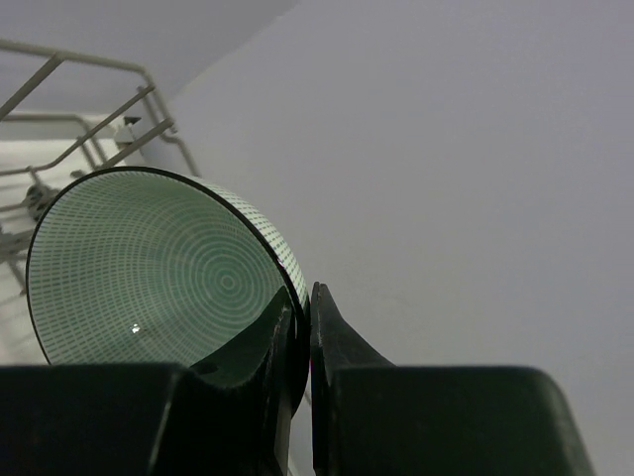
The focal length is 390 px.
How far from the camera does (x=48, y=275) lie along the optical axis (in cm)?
14.9

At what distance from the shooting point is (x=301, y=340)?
117mm

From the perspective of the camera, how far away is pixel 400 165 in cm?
38.8

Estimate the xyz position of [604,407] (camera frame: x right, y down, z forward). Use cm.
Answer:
(27.8, 16.2, 37.6)

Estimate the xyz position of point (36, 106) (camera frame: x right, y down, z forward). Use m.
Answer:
(-0.258, -0.122, 0.352)

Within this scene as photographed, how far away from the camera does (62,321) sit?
154 millimetres

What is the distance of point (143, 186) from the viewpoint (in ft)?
0.468

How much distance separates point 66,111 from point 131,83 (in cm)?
6.8

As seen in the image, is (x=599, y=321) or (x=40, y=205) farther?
(x=599, y=321)

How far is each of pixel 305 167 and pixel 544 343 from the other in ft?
0.986

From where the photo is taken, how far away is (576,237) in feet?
1.148

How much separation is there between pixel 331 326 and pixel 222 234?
0.080 m

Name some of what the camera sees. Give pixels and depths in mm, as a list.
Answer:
- pale teal bowl (158, 268): 171 mm

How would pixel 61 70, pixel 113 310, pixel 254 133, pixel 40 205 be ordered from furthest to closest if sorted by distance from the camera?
pixel 254 133 > pixel 61 70 > pixel 40 205 > pixel 113 310

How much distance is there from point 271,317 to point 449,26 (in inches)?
13.41

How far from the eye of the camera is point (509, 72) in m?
0.336

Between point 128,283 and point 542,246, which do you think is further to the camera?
point 542,246

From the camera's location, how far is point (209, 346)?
174 millimetres
